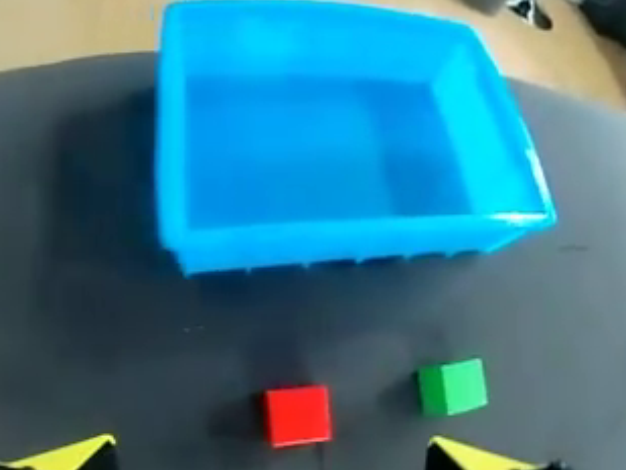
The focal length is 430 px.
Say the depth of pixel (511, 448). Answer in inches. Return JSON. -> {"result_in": 9.8}
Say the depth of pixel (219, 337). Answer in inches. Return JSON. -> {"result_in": 9.2}
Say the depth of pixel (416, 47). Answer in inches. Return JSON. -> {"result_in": 11.8}
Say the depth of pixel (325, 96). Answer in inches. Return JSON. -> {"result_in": 12.3}
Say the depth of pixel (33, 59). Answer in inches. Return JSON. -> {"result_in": 44.1}
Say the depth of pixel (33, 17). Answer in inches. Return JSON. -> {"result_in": 46.7}
